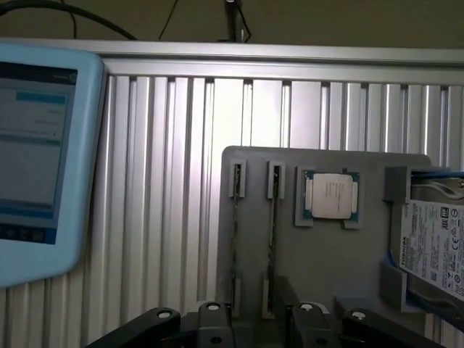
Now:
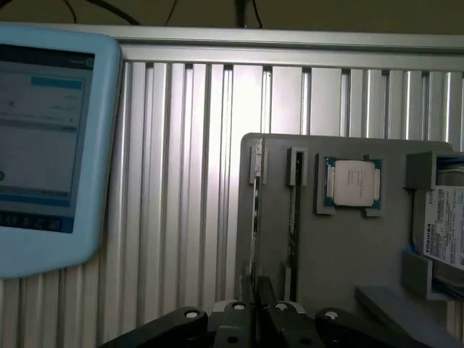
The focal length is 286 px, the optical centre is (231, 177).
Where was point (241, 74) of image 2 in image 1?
[222, 87]
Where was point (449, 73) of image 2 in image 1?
[427, 86]
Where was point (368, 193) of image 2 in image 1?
[346, 205]
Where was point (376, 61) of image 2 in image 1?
[355, 74]
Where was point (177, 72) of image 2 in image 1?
[159, 86]
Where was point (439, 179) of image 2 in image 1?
[414, 193]
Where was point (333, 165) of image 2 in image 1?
[311, 178]
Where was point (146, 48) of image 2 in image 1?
[130, 62]
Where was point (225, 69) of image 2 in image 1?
[206, 83]
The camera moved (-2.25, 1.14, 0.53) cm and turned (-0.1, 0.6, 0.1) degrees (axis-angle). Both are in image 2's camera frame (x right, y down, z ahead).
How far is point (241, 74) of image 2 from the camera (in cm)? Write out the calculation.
Match in image 1: (222, 87)
Lens distortion: small
With the camera's turn undone = (222, 87) rotated by (0.1, -0.6, -0.1) degrees = (219, 86)
Parallax in x = 219 − 241 = -22 px
Pixels from centre = 219 − 231 = -12 px
Depth = (focal length × move right − pixels from centre × move ahead) / parallax = (286 × (-2.25) − (-12) × 0.53) / (-22) = (-643.5 − (-6.36)) / (-22) = -637.14 / (-22) = 29.0 cm
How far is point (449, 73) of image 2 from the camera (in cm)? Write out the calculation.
Match in image 1: (427, 86)
Lens distortion: small
With the camera's turn undone = (427, 86) rotated by (0.1, -0.6, -0.1) degrees = (423, 86)
Parallax in x = 423 − 449 = -26 px
Pixels from centre = 423 − 231 = 192 px
Depth = (focal length × move right − pixels from centre × move ahead) / parallax = (286 × (-2.25) − 192 × 0.53) / (-26) = (-643.5 − 101.76) / (-26) = -745.26 / (-26) = 28.7 cm
